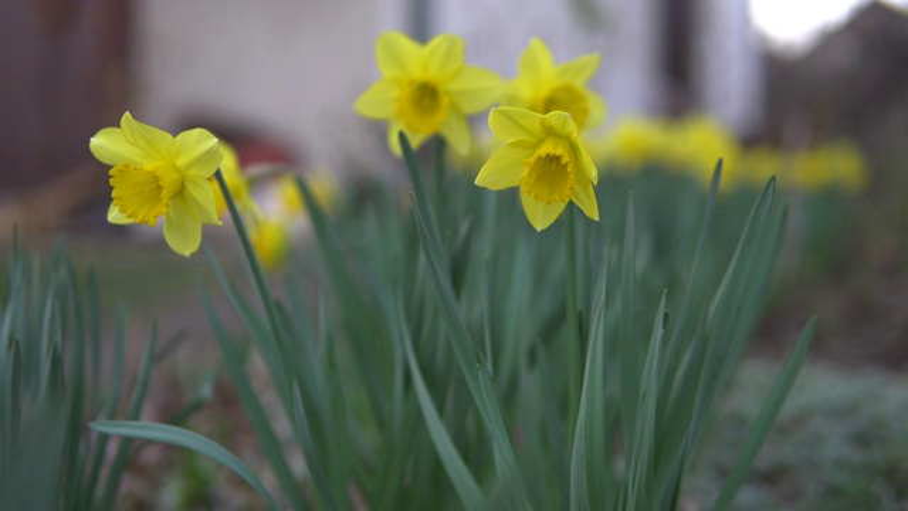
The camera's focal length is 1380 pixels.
**Is the yellow daffodil at (427,90) more than 1in wide, edge to edge?**
yep

**Is the daffodil petal at (505,166) more than 0.4in wide, edge to edge?**
yep

**Is the orange flower center at (145,190) more than 2in wide, edge to edge?**
nope

**Is the narrow green leaf at (630,328) more than 0.9in wide, edge to edge?**
nope

**please estimate depth for the daffodil petal at (505,166)**
29in

